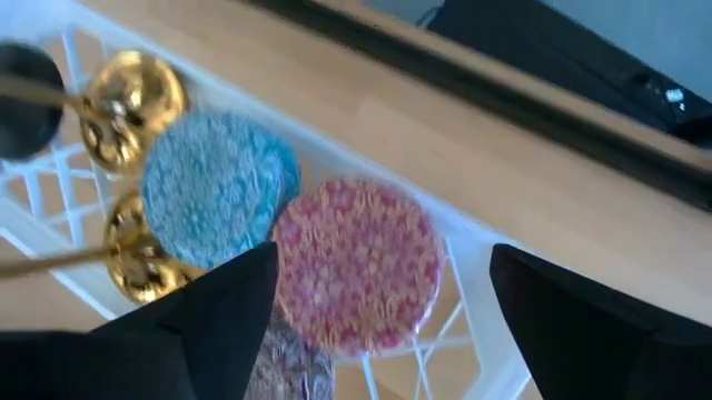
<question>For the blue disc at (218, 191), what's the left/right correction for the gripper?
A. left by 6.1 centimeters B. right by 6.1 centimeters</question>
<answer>A. left by 6.1 centimeters</answer>
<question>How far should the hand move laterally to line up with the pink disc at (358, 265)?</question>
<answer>Left by 0.9 centimeters.</answer>
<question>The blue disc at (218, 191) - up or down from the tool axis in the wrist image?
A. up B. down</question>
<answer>A. up</answer>
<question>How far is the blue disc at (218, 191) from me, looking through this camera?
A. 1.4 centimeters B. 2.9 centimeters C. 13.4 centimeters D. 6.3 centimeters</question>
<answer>C. 13.4 centimeters</answer>
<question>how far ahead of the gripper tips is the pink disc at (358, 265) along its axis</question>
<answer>1.2 centimeters.</answer>
